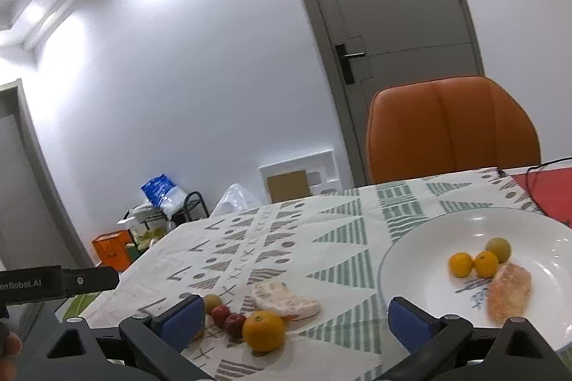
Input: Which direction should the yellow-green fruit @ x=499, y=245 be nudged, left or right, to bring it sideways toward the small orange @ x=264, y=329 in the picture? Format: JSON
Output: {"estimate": "left"}
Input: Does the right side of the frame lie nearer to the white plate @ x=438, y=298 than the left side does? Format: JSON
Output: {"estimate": "yes"}
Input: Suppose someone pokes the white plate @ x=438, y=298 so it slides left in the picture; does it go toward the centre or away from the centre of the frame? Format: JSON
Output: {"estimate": "toward the centre"}
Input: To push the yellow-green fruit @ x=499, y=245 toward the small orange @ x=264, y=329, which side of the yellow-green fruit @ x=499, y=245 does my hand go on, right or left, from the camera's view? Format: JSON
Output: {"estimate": "right"}
